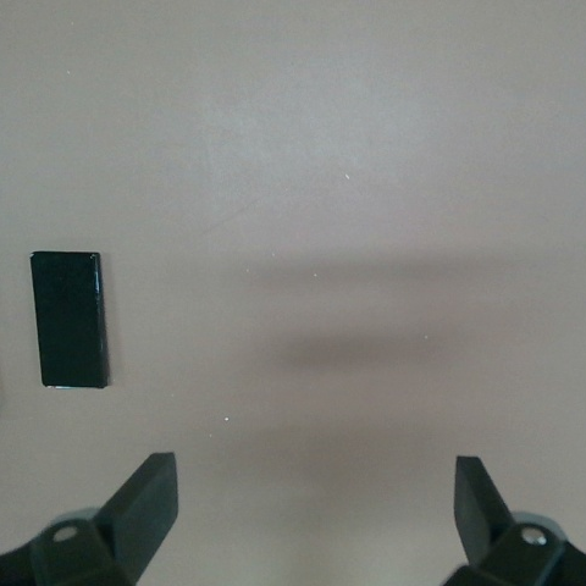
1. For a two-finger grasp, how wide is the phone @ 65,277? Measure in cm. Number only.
7.6
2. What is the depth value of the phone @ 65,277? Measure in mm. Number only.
523
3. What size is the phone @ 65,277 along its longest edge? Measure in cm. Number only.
16.0
